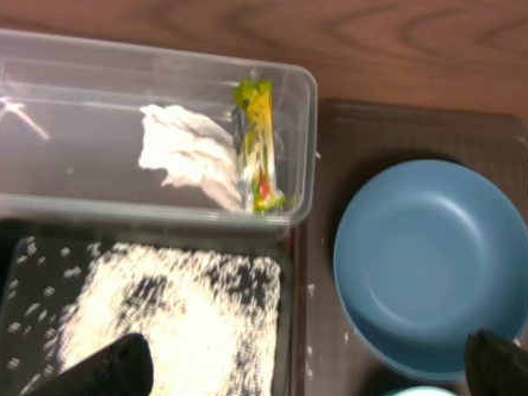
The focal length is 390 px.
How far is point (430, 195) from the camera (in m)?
0.401
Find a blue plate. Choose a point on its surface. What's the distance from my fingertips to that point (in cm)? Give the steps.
Where the fingertips would meet: pixel (302, 352), depth ~ 9.5 cm
Blue plate: pixel (436, 276), depth ~ 40.2 cm
Ahead = object depth - fingertip depth = 40.2 - 9.5 = 30.7 cm
Right of the fingertips ~ 13.7 cm
Down from the fingertips ~ 3.0 cm
Distance = sqrt(ahead**2 + right**2 + down**2) = sqrt(30.7**2 + 13.7**2 + 3.0**2) = 33.8 cm
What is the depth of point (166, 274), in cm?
36.5
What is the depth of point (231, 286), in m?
0.373
